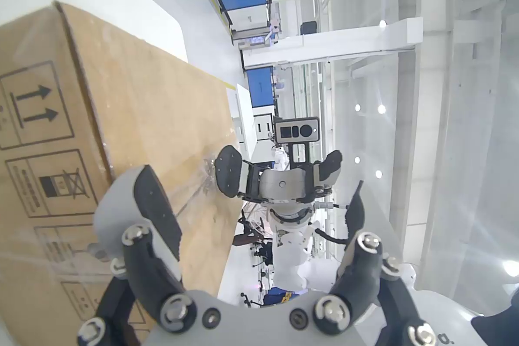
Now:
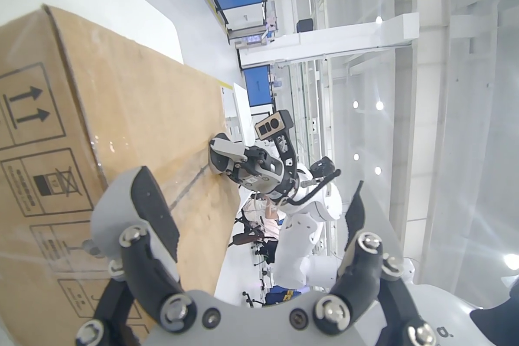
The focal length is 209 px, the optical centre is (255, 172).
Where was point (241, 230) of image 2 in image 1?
[241, 231]
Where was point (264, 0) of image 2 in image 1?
[268, 1]
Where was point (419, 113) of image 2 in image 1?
[420, 118]
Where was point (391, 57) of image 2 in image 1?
[394, 61]
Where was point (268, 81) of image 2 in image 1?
[270, 82]
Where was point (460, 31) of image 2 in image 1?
[463, 36]
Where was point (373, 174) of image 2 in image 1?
[374, 177]
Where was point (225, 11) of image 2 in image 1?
[229, 12]
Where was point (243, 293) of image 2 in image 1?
[241, 294]
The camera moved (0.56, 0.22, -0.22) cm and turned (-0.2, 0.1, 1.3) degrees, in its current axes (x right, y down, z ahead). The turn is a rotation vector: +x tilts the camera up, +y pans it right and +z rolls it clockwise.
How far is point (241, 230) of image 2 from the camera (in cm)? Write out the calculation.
Same point in image 1: (241, 231)
Lens distortion: small
Without the rotation = (241, 231) rotated by (0.2, -0.1, -1.3) degrees = (242, 231)
Disparity in x = 242 − 241 = 1 px, too small to triangulate
Depth by eye ≈ 315.8 cm
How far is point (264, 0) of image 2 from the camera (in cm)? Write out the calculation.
Same point in image 1: (268, 1)
Lens distortion: too large to triangulate
Depth by eye ≈ 387.6 cm
